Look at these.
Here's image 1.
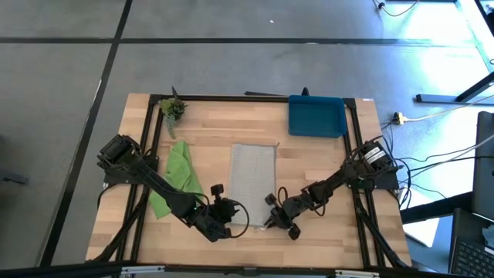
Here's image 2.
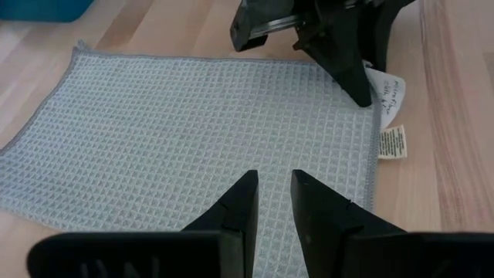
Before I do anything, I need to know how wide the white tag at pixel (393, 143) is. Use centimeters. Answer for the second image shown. 1.9 cm.
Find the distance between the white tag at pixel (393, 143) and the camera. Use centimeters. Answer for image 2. 19.2 cm.
